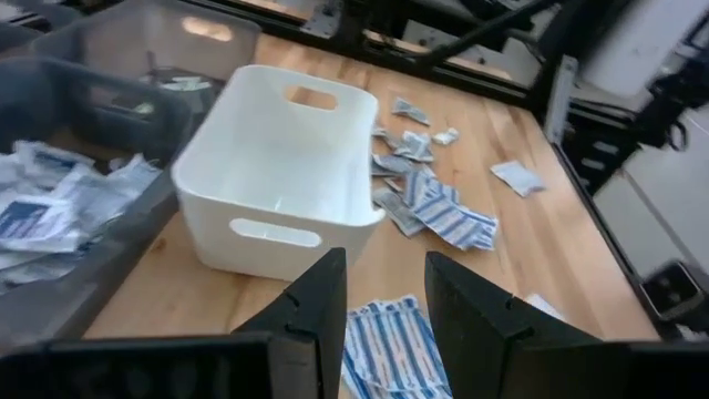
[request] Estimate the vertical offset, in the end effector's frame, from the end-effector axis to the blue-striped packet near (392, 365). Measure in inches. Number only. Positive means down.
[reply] 5.2
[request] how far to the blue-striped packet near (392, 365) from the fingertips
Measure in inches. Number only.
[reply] 6.4
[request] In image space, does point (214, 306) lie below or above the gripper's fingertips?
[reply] below
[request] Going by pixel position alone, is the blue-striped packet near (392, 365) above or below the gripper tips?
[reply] below
